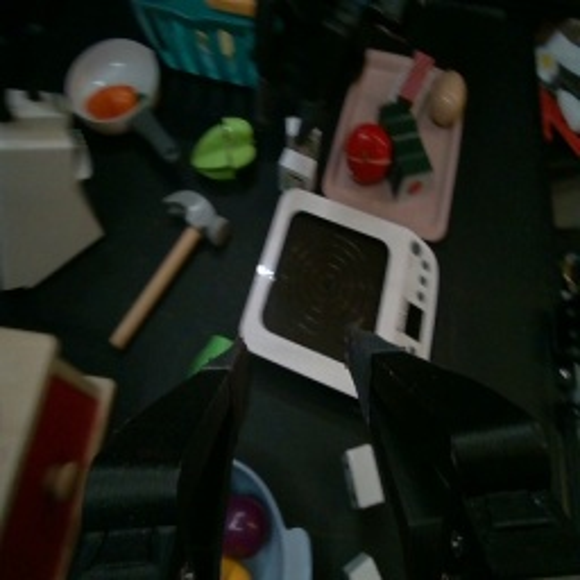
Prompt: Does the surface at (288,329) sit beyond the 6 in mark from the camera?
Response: Yep

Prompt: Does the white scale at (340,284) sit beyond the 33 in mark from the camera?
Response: Nope

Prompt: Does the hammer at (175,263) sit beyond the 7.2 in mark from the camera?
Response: Yep

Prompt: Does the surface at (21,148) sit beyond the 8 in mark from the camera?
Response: Yep

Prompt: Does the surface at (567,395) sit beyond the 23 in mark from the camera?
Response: Nope

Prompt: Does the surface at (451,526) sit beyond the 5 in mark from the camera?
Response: Nope

